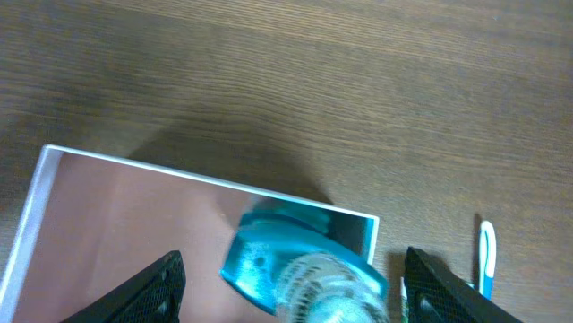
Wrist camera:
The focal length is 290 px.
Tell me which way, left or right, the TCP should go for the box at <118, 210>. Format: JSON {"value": "left"}
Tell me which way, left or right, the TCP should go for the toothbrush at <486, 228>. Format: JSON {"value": "right"}
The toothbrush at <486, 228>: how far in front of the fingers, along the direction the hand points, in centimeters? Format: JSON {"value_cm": 14.9}
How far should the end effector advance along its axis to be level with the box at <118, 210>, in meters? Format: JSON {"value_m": 0.134}
